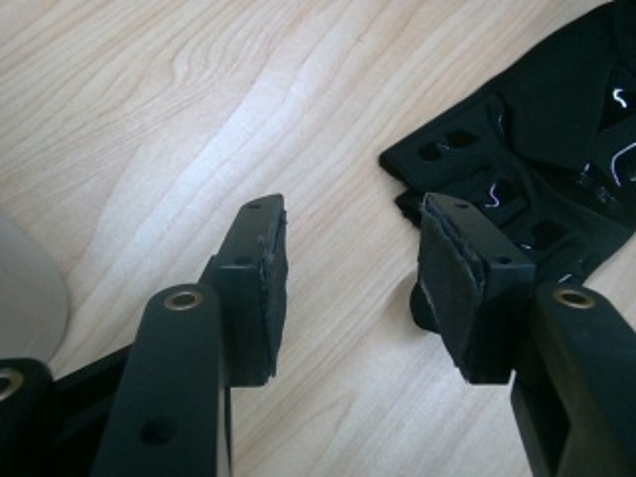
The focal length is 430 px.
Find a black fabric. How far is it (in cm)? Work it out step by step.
Location: (567, 146)
Edge pixels: (515, 64), (633, 232)
Span in the image = sqrt((633 - 515)^2 + (232 - 64)^2) = 205 px
Real span: about 9.5 cm
Distance = focal length * real span / span in the image = 430 * 9.5 / 205 = 19.9 cm
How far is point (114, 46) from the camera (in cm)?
19.8
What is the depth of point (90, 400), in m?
0.067
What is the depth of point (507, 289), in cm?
7.8
